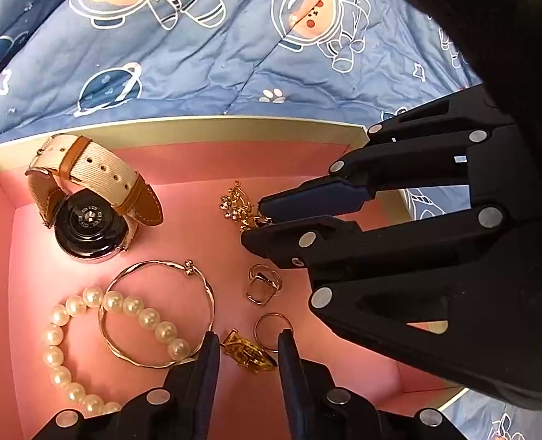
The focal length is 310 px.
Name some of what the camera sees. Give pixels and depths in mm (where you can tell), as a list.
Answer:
- quilt [176, 48]: 184 mm
- pearl bracelet [66, 352]
- pink-lined box [0, 302]: 92 mm
- watch [90, 219]: 127 mm
- gold ring [247, 355]
- gold bangle [161, 313]

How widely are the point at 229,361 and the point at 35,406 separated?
9.4 cm

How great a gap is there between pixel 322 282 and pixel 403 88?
27.9cm

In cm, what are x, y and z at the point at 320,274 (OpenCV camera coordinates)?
(1.6, 1.7, 9.6)

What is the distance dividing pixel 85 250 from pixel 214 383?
84mm

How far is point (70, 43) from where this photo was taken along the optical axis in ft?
0.44

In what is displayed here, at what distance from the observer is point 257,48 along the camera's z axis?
209 millimetres

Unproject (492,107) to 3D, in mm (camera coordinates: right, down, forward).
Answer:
(84, -46, 88)

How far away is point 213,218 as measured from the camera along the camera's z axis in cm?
15.9

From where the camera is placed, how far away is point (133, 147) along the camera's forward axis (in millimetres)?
128

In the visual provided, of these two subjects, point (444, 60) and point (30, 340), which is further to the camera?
point (444, 60)

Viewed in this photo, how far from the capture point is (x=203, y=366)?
89mm

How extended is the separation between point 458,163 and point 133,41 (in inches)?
7.63

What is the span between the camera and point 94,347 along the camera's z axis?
10.8 centimetres

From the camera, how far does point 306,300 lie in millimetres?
153

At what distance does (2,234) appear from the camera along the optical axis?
105 millimetres

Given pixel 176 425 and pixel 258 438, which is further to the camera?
pixel 258 438

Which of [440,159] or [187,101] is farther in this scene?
[187,101]
